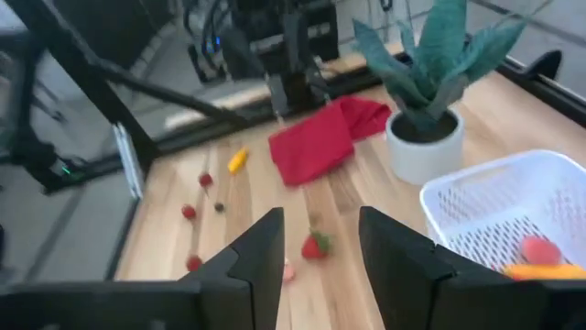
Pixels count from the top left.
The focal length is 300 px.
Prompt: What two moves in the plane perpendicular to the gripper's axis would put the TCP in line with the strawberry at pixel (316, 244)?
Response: 1.7 cm to the right / 17.0 cm down

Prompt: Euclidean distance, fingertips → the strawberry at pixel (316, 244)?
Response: roughly 28.2 cm

